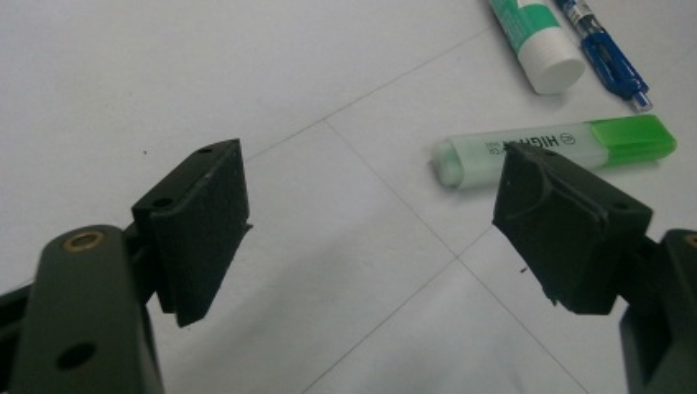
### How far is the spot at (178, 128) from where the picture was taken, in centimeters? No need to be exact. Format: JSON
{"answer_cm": 17}

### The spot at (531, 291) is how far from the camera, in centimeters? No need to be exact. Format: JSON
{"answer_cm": 14}

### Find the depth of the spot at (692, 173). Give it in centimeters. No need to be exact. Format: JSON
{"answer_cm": 18}

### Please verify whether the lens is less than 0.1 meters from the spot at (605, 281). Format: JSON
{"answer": true}

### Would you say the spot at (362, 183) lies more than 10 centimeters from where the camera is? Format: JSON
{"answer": true}

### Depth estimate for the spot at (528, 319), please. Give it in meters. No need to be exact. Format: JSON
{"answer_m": 0.14}

